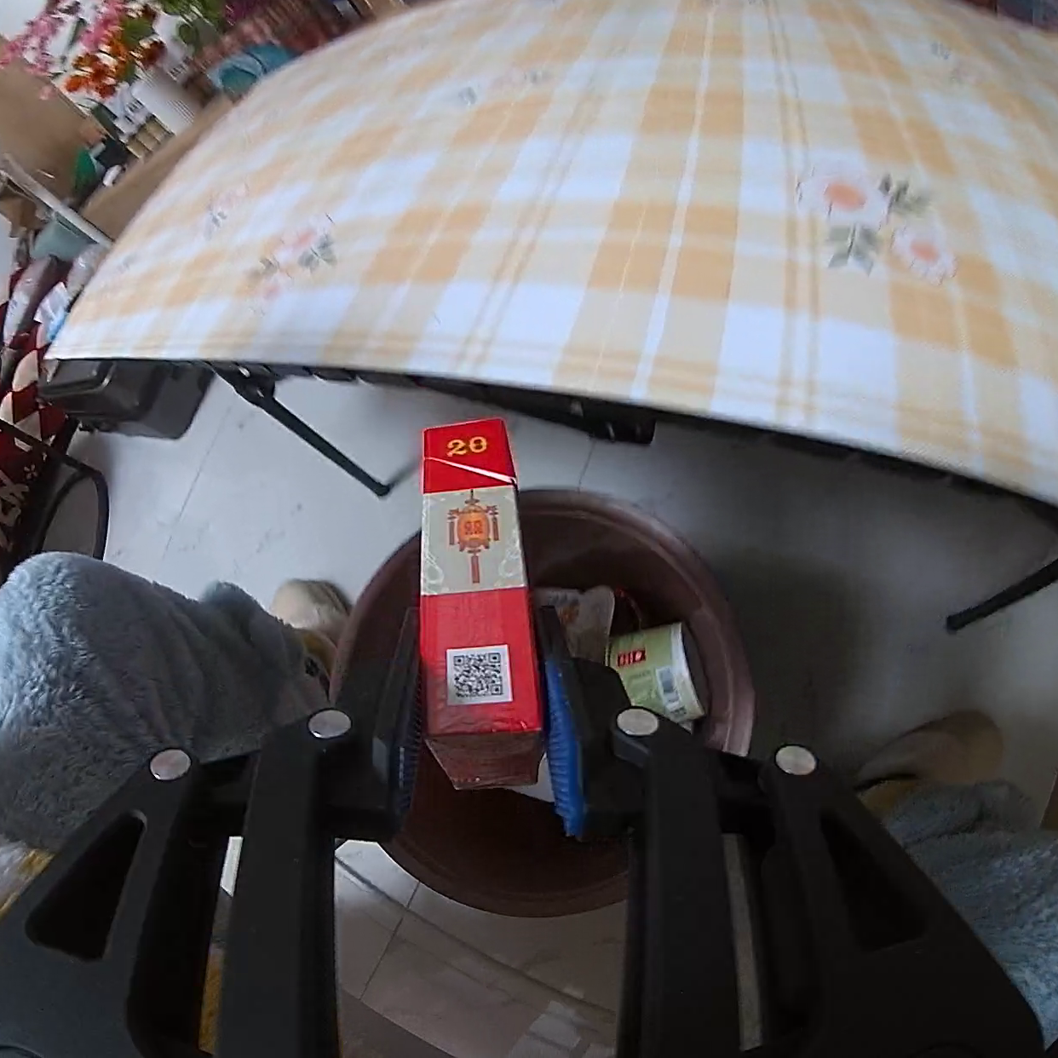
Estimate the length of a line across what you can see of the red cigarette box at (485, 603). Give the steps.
Real span ≈ 2.4 cm
Opposite edges: (419, 608), (531, 600)
Apparent span = sqrt((531 - 419)^2 + (608 - 600)^2) = 112 px
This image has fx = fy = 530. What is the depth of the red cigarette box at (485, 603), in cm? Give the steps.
Distance from the camera = focal length * real span / apparent span = 530 * 2.4 / 112 = 11.4 cm
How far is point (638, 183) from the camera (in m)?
0.179
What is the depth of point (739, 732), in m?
0.225
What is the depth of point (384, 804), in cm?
6.6
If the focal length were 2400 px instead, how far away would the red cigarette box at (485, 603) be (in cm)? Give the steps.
Distance from the camera = focal length * real span / apparent span = 2400 * 2.4 / 112 = 51.4 cm
